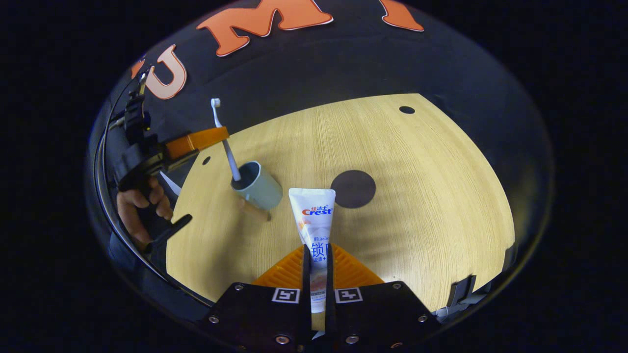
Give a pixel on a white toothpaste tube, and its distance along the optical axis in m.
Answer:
(312,215), 0.143 m

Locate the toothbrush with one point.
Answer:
(224,142)

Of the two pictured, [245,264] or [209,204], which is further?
[209,204]

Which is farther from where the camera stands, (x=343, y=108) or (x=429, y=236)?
(x=343, y=108)

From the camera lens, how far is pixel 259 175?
28.2 centimetres

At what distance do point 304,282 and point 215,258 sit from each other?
1.199 ft

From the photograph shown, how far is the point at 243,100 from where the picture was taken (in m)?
0.455

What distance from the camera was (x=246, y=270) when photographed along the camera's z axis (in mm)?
268

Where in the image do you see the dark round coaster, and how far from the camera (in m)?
(353,189), 0.319 m

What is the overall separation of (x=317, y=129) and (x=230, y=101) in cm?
34.6

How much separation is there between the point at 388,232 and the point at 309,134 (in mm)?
376

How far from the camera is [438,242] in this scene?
20.0cm

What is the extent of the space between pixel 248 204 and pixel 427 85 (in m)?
0.755

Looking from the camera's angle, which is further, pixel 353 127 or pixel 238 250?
pixel 353 127

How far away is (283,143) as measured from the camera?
1.548ft

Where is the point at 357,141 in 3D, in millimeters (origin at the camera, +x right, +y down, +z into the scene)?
(114, -118, 393)

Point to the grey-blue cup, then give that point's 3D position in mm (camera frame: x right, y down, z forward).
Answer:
[260,190], at (-105, 21, 294)

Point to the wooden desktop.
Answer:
(417,206)

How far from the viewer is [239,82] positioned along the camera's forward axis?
0.385 m

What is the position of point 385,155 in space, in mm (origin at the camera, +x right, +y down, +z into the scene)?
(170, -68, 344)

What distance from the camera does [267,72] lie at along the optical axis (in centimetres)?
37.7

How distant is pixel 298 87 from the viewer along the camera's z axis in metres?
0.445
